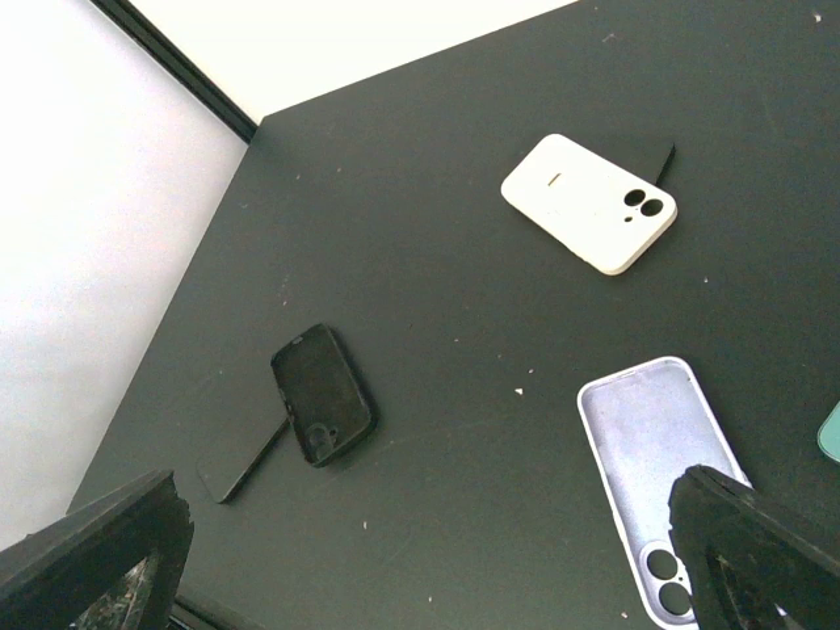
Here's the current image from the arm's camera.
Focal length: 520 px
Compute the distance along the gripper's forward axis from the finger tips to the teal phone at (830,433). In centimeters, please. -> Around 15.4 cm.
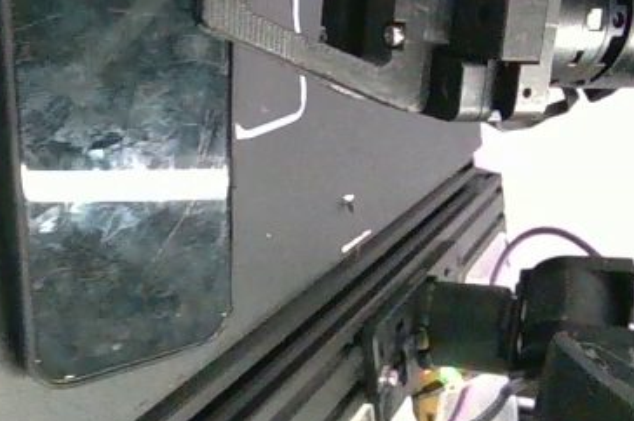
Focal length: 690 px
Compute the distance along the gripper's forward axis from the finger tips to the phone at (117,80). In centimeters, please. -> Around 12.2 cm.
